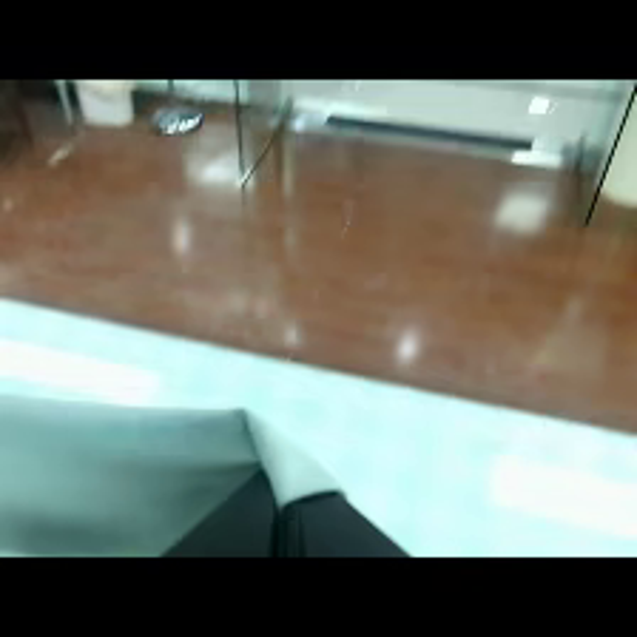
[request] Under 2000 millimetres from the camera, the spot at x=376, y=482? Yes or no?
[reply] Yes
[request] From where this photo was taken, how far away is the spot at x=436, y=482? A rough figure will do. Reply in plain English.
[reply] From the lens, the spot at x=436, y=482 is about 791 millimetres away.
[request] I'd like the distance from the camera to the spot at x=29, y=348. A rough figure will do. Reply in plain English.
[reply] The estimated depth of the spot at x=29, y=348 from the camera is 951 millimetres.
